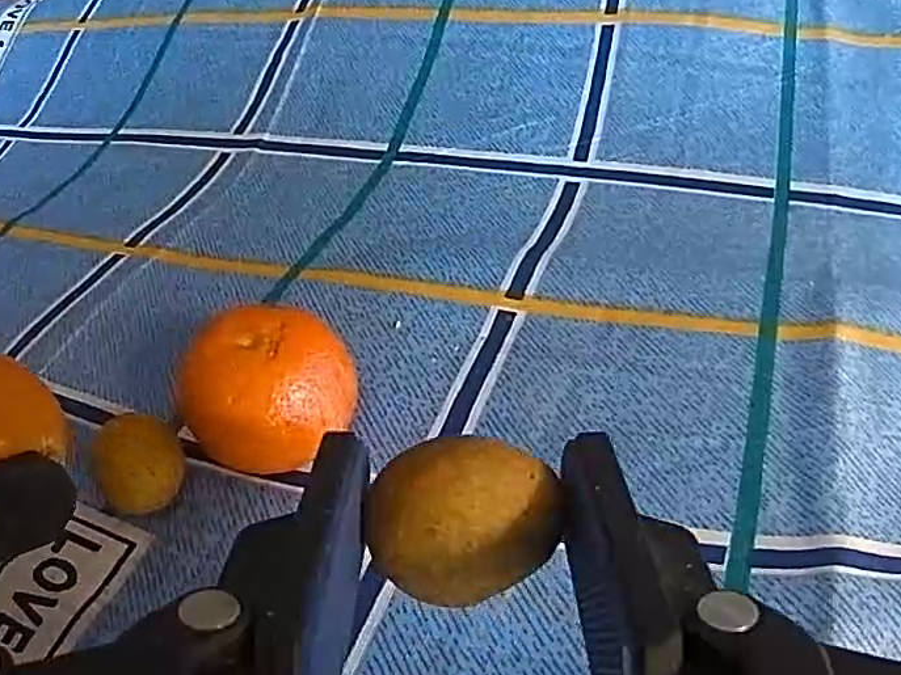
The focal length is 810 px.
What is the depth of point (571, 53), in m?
0.335
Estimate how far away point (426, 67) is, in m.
0.350
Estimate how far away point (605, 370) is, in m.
0.219
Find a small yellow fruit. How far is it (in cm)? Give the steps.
Pixel: (459, 514)
Opposite edges: (382, 568), (543, 464)
Span in the image = sqrt((543 - 382)^2 + (568 - 464)^2) = 192 px
True span: about 2.7 cm
Distance from the camera = focal length * true span / span in the image = 810 * 2.7 / 192 = 11.4 cm
